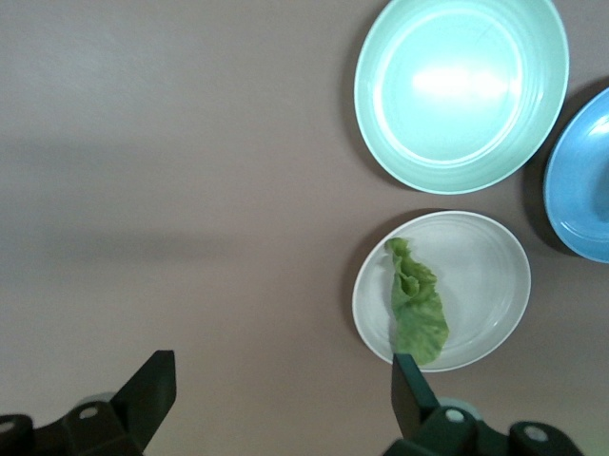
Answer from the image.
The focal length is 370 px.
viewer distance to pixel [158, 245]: 40.2 cm
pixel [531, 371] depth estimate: 47.2 cm
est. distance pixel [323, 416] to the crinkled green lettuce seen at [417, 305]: 20.5 cm
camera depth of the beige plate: 42.2 cm
